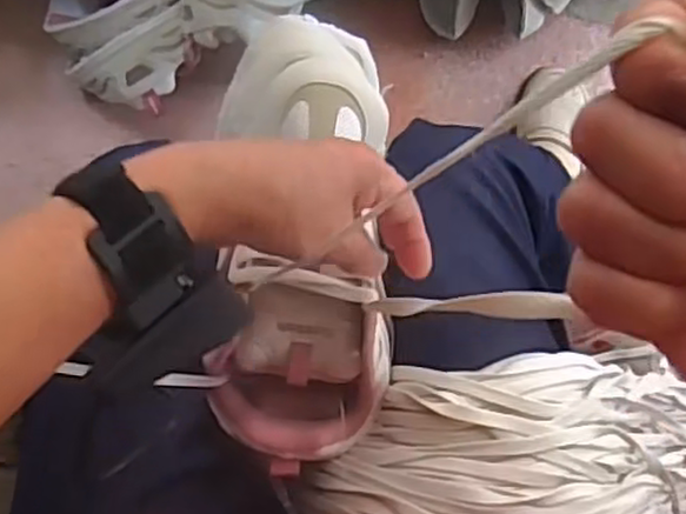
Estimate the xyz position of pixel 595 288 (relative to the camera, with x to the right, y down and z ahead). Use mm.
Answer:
(57, 7, 191)

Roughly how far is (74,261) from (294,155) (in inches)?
3.87

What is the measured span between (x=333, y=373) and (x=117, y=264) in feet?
0.621

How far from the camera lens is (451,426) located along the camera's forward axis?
17.53 inches

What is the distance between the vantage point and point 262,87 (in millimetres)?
511

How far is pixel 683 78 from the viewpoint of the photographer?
0.168 meters

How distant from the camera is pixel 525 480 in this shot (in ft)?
1.437

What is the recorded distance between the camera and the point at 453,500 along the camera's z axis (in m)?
0.433

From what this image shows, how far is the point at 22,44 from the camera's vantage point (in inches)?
38.52

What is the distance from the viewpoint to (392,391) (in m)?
0.472

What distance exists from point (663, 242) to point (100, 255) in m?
0.191

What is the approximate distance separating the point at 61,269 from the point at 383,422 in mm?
248

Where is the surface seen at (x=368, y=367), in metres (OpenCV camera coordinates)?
(0.013, 0.060, 0.452)

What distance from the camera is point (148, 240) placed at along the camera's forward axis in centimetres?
30.1

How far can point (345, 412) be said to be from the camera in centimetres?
47.5

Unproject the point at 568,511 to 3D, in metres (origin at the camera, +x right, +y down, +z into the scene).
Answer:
(0.115, 0.130, 0.435)
